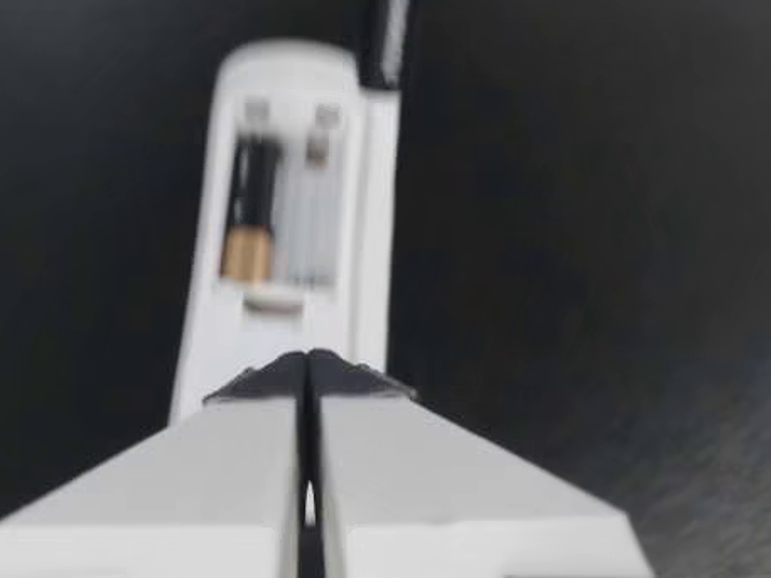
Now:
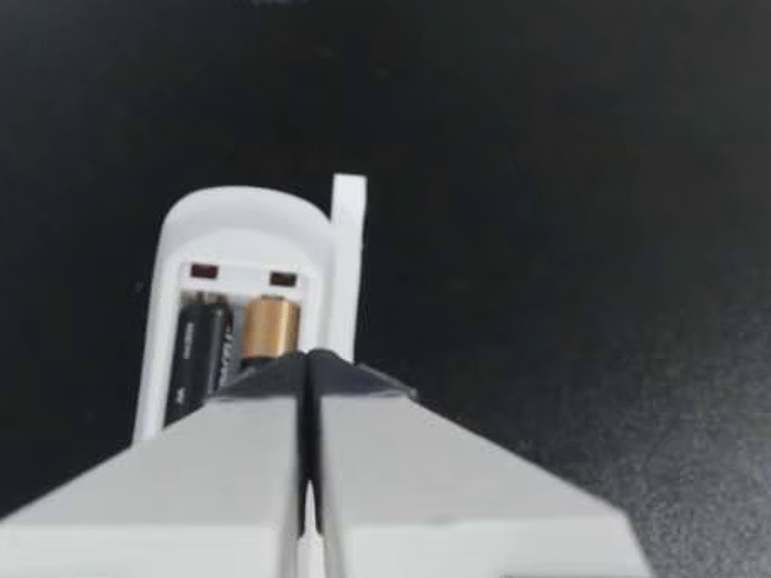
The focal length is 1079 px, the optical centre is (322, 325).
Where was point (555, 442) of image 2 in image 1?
[583, 263]
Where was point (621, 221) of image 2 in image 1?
[641, 74]
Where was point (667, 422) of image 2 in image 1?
[687, 246]
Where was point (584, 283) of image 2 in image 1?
[608, 127]
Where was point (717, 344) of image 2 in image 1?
[733, 180]
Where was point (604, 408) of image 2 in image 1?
[628, 234]
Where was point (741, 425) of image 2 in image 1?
[757, 250]
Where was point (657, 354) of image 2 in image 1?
[677, 188]
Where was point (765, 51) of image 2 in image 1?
out of view
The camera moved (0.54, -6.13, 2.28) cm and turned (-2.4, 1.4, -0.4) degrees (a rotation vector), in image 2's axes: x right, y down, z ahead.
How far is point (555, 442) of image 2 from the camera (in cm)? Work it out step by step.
Match in image 1: (583, 263)
Lens distortion: small
Without the rotation = (583, 263) rotated by (2.4, -1.4, 0.4) degrees = (557, 220)
Parallax in y = 220 - 442 = -222 px
Pixels from centre = 220 - 325 = -105 px
Depth = (focal length * move down - pixels from centre * move ahead) / parallax = (1079 * (-6.13) - (-105) * 2.28) / (-222) = (-6614.27 - (-239.4)) / (-222) = -6374.87 / (-222) = 28.7 cm
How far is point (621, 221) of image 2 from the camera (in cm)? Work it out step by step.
Match in image 1: (641, 74)
Lens distortion: small
Without the rotation = (641, 74) rotated by (2.4, -1.4, 0.4) degrees = (618, 30)
Parallax in y = 30 - 221 = -191 px
Pixels from centre = 30 - 325 = -295 px
Depth = (focal length * move down - pixels from centre * move ahead) / parallax = (1079 * (-6.13) - (-295) * 2.28) / (-191) = (-6614.27 - (-672.6)) / (-191) = -5941.67 / (-191) = 31.1 cm
